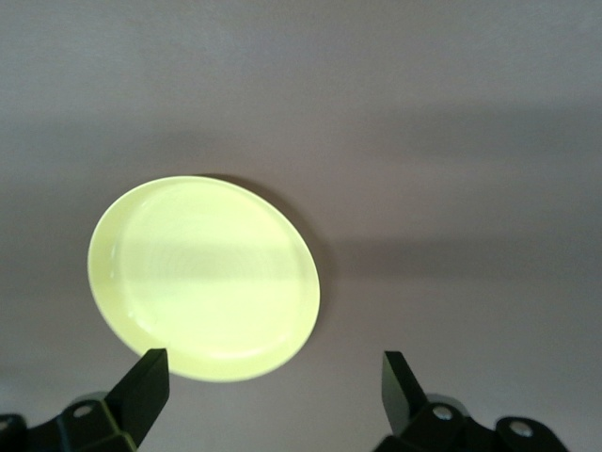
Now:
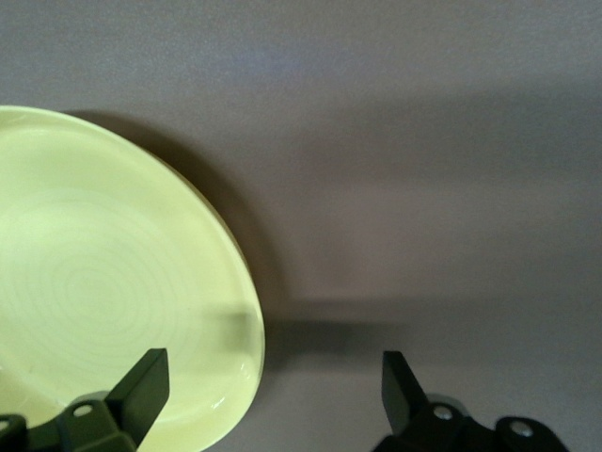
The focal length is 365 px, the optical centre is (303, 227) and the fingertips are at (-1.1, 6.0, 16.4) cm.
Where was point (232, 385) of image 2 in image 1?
[295, 322]
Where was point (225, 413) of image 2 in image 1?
[290, 340]
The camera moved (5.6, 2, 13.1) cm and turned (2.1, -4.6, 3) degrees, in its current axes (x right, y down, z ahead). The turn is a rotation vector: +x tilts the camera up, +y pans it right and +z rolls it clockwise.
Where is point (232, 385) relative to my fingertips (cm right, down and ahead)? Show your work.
In image 1: (295, 322)
Lens distortion: small
Corrected for the turn = (295, 322) rotated by (-2.1, 4.6, -3) degrees = (330, 336)
Disparity in x = 330 - 232 = 98 px
Pixels from centre = 330 - 303 = 27 px
Depth = (focal length · move right - pixels from centre · move ahead) / disparity = (365 · 5.6 - 27 · 13.1) / 98 = (2044 - 353.7) / 98 = 1690.3 / 98 = 17.2 cm
Right of the camera = (x - centre x) · depth / focal length = (232 - 303) · 17.2 / 365 = -3.3 cm
Down from the camera = (y - centre y) · depth / focal length = (385 - 227) · 17.2 / 365 = 7.4 cm
Offset = (right, down, depth) - fingertips = (-3.3, 7.4, 17.2) - (-1.1, 6.0, 16.4) = (-2.2, 1.4, 0.8) cm
Would closing now pinch that exact spot? maybe
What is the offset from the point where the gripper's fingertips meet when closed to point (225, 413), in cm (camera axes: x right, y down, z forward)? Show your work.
In image 1: (290, 340)
Lens distortion: small
Corrected for the turn = (290, 340) rotated by (-2.1, 4.6, -3) degrees = (326, 355)
Disparity in x = 326 - 225 = 101 px
Pixels from centre = 326 - 303 = 23 px
Depth = (focal length · move right - pixels from centre · move ahead) / disparity = (365 · 5.6 - 23 · 13.1) / 101 = (2044 - 301.3) / 101 = 1742.7 / 101 = 17.3 cm
Right of the camera = (x - centre x) · depth / focal length = (225 - 303) · 17.3 / 365 = -3.7 cm
Down from the camera = (y - centre y) · depth / focal length = (413 - 227) · 17.3 / 365 = 8.8 cm
Offset = (right, down, depth) - fingertips = (-3.7, 8.8, 17.3) - (-1.1, 6.0, 16.4) = (-2.6, 2.8, 0.9) cm
Would closing now pinch that exact spot? no
